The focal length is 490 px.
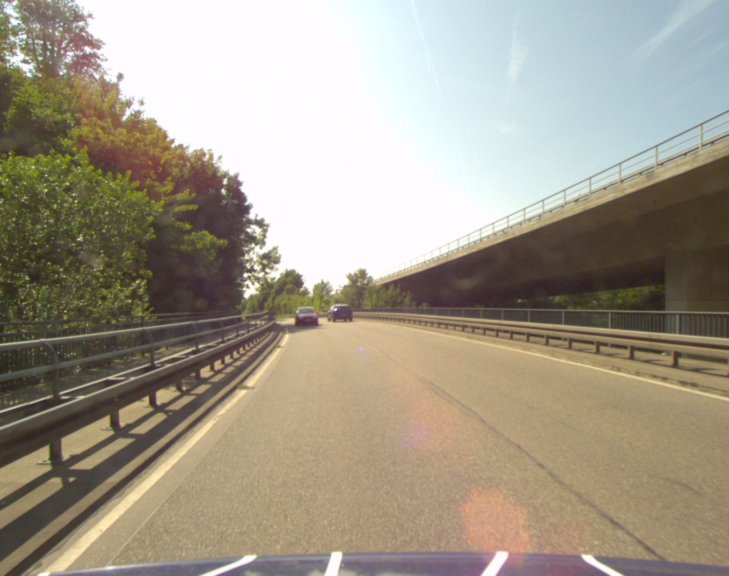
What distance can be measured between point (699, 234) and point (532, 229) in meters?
9.27

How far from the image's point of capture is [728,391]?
802 centimetres

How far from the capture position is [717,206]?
2448cm

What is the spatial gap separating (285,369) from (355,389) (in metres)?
3.76

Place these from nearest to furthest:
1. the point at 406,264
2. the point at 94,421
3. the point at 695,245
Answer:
the point at 94,421 < the point at 695,245 < the point at 406,264

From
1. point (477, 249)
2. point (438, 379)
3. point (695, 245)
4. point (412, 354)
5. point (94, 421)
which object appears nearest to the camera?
point (94, 421)

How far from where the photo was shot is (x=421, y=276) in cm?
6195

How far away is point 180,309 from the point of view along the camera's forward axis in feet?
89.7

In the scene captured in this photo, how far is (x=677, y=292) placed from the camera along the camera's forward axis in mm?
27872

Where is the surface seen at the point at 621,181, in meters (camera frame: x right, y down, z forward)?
(12.57, -5.20, 25.13)

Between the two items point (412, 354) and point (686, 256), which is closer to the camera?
point (412, 354)

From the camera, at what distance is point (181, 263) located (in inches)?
1021

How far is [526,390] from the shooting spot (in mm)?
8946

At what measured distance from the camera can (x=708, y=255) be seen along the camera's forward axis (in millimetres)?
27479

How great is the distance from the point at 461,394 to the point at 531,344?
8803 mm

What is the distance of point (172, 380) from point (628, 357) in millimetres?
9421

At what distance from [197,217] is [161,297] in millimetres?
15569

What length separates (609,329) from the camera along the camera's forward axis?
43.9 ft

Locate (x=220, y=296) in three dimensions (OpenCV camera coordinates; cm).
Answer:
(-1283, 76, 4234)

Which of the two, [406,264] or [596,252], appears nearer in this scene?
[596,252]

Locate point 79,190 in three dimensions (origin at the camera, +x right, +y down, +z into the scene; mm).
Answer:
(-7507, -2520, 12498)

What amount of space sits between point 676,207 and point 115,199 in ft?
87.2

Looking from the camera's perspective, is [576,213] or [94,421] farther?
[576,213]
